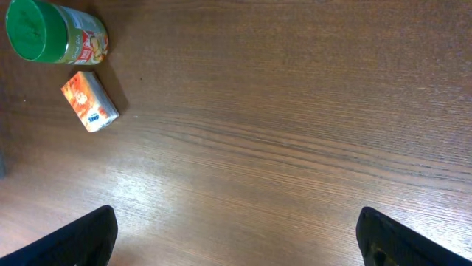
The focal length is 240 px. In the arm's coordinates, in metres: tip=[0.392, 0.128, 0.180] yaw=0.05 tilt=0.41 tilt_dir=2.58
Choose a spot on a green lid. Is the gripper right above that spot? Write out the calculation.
Green lid: at (37, 30)
Where the gripper would land: (291, 133)
Error right in the image ≈ -0.265 m
Error up in the image ≈ 0.110 m
Image right, in the arm's axes = (cos(yaw), sin(yaw)) = (cos(0.05), sin(0.05)) = (0.999, 0.050)
Image up, in the arm's axes = (-sin(yaw), cos(yaw)) = (-0.050, 0.999)
Move = error right × image right + error up × image up = -0.265 × (0.999, 0.050) + 0.110 × (-0.050, 0.999) = (-0.270, 0.097) m
Goal = tip + move = (0.392, 0.128) + (-0.270, 0.097) = (0.122, 0.225) m
Distance to move = √((-0.270)² + 0.097²) = 0.287 m
Lined up (within 0.02 m)? 0.287 ≥ 0.02, so no
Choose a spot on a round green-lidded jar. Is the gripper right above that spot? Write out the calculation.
Round green-lidded jar: at (56, 34)
Where the gripper would land: (291, 133)
Error right in the image ≈ -0.248 m
Error up in the image ≈ 0.107 m
Image right, in the arm's axes = (cos(yaw), sin(yaw)) = (cos(0.05), sin(0.05)) = (0.999, 0.050)
Image up, in the arm's axes = (-sin(yaw), cos(yaw)) = (-0.050, 0.999)
Move = error right × image right + error up × image up = -0.248 × (0.999, 0.050) + 0.107 × (-0.050, 0.999) = (-0.253, 0.094) m
Goal = tip + move = (0.392, 0.128) + (-0.253, 0.094) = (0.139, 0.222) m
Distance to move = √((-0.253)² + 0.094²) = 0.270 m
Lined up (within 0.02 m)? 0.270 ≥ 0.02, so no
